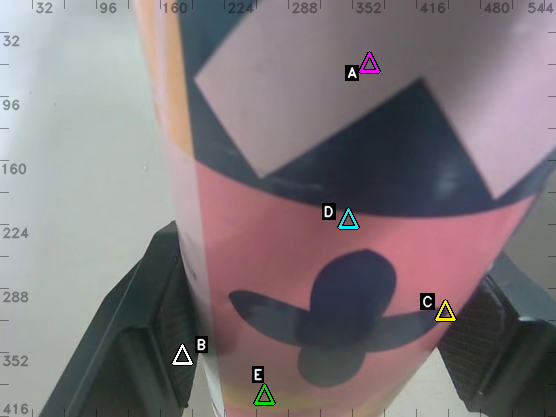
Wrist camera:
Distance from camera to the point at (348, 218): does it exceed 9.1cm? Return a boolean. false
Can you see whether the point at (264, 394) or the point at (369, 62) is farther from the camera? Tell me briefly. The point at (264, 394).
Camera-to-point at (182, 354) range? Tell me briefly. 6cm from the camera.
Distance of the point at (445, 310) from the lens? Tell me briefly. About 6cm from the camera.
